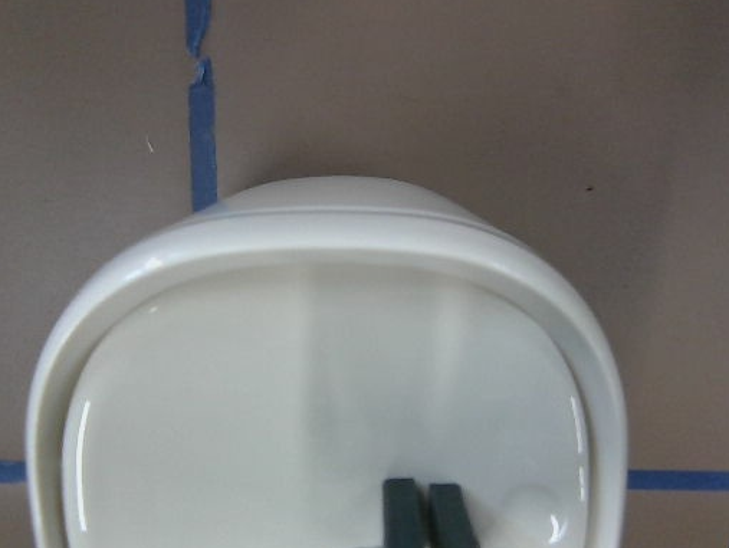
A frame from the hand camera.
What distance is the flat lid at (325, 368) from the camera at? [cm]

~14.5 centimeters

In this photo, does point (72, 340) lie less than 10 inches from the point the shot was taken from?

yes

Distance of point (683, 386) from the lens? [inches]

~11.4 inches

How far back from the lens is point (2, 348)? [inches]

~11.0 inches

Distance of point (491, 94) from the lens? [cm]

~25.6 centimeters

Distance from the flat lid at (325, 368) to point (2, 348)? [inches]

~7.7 inches

